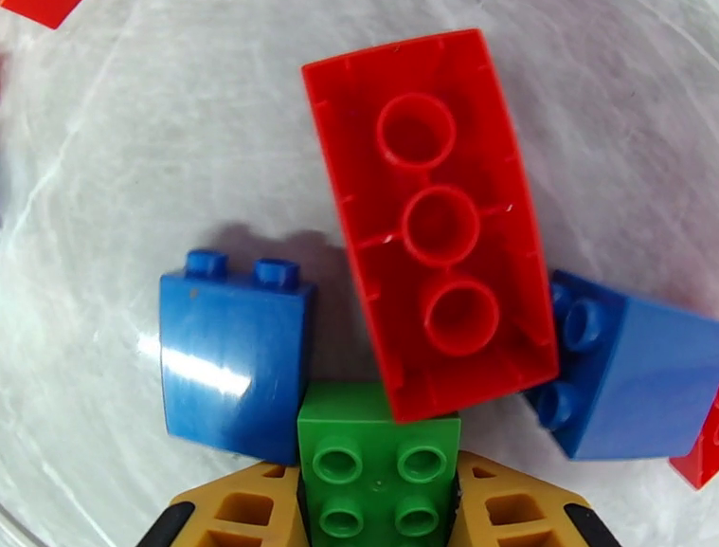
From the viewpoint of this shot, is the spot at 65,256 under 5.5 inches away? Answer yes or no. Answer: Yes
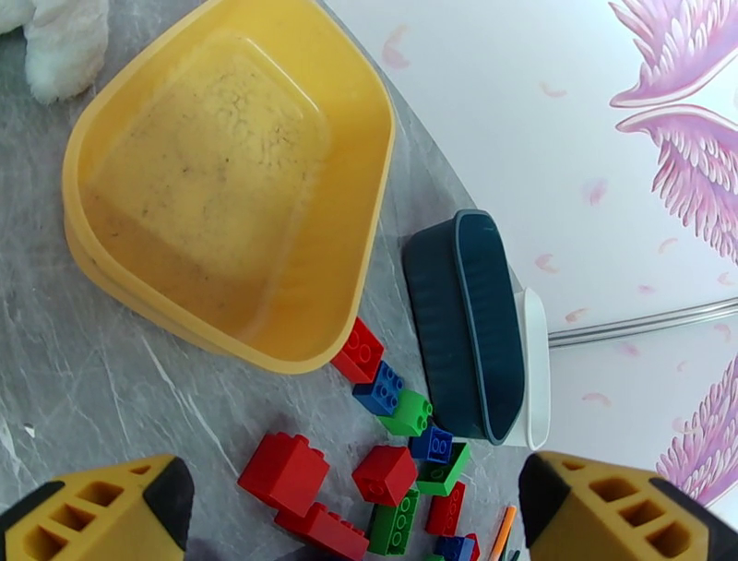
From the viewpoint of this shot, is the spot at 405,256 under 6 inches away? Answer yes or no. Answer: No
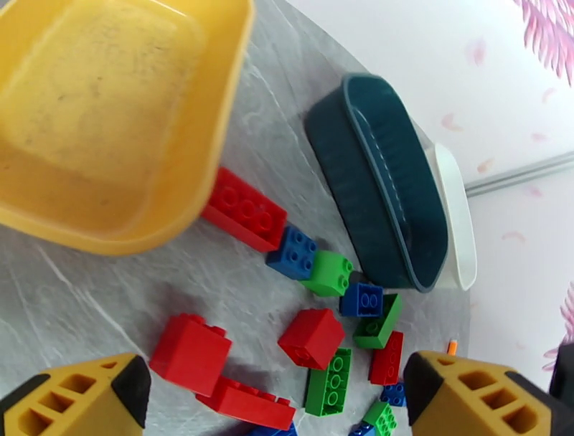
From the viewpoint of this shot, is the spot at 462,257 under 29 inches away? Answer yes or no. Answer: Yes
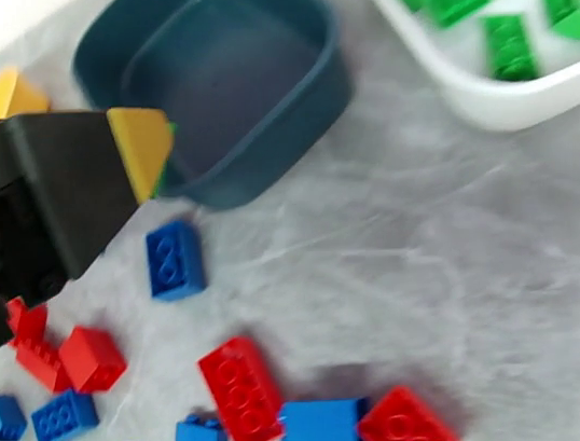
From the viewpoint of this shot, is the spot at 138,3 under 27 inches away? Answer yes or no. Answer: Yes
